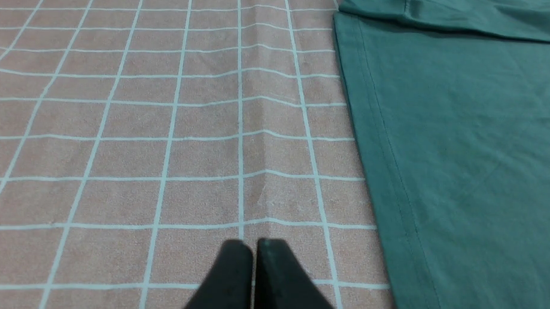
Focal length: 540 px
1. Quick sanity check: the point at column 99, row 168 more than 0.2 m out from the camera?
yes
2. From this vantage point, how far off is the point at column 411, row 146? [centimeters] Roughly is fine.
It's 36 cm away.
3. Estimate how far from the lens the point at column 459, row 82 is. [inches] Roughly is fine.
17 in or so.
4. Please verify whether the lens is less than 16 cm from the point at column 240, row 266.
yes
